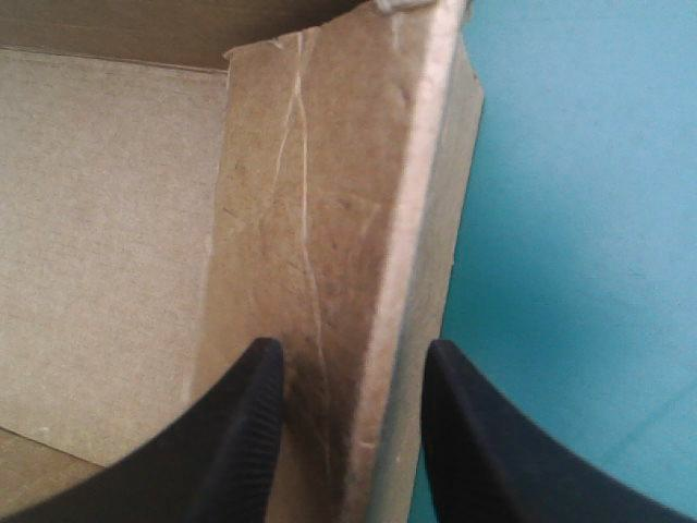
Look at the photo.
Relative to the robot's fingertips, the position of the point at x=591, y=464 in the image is lower.
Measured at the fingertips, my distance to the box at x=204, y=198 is 11.3 cm.
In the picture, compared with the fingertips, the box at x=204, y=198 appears higher.
